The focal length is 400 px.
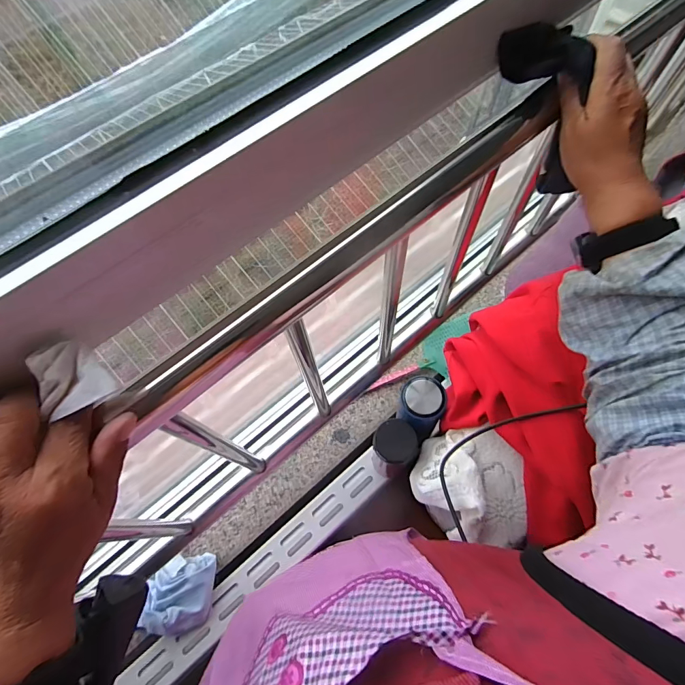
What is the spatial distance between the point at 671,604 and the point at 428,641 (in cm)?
12.4

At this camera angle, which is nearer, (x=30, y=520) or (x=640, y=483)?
(x=30, y=520)

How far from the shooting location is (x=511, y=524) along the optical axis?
19.41 inches

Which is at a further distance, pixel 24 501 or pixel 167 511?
pixel 167 511

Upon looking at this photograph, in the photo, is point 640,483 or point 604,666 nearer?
point 604,666

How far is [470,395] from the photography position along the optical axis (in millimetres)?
531

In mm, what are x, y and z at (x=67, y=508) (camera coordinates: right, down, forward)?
(-154, 93, 222)

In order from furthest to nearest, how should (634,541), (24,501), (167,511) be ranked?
(167,511) > (634,541) > (24,501)

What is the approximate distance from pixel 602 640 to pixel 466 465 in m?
0.285

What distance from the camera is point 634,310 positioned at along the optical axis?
1.043ft

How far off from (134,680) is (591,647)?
26.11 inches

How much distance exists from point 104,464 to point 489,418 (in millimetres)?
426

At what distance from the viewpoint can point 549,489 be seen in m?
0.476

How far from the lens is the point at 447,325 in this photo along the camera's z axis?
80.8cm

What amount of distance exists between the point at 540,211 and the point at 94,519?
2.569ft

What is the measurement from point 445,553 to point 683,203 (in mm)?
727

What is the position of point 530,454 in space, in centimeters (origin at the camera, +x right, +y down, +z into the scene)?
(22.7, 13.5, 47.6)

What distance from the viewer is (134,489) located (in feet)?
2.268

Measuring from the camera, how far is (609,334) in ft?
1.089

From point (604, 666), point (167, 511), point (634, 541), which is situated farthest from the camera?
point (167, 511)

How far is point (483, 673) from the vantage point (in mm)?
198

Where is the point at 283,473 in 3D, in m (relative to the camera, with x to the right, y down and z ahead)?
(-0.106, 0.236, 0.712)

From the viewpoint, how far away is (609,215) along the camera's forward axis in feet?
1.119
